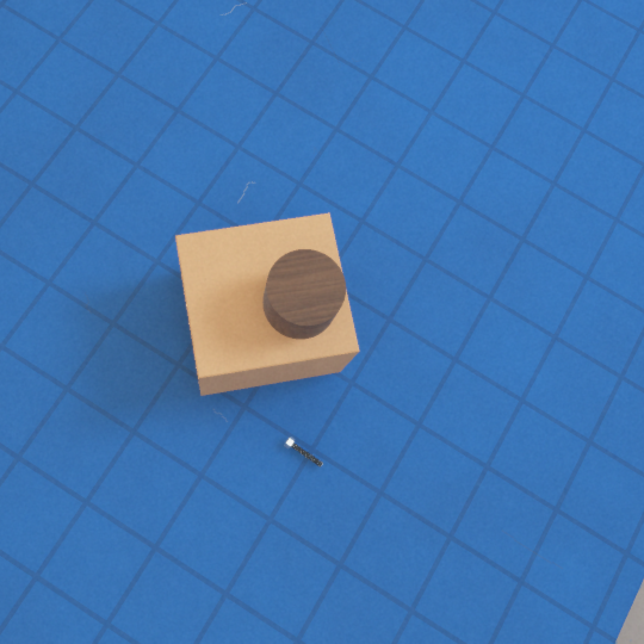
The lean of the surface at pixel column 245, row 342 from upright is 90°.
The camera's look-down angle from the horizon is 74°.
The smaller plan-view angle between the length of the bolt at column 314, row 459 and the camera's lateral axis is 33°.
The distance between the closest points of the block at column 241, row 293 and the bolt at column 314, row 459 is 2.5 centimeters.
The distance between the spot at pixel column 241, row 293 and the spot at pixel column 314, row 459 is 8.5 centimeters.
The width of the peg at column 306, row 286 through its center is 3.0 centimeters.
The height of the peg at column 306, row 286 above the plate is 2.3 centimeters.
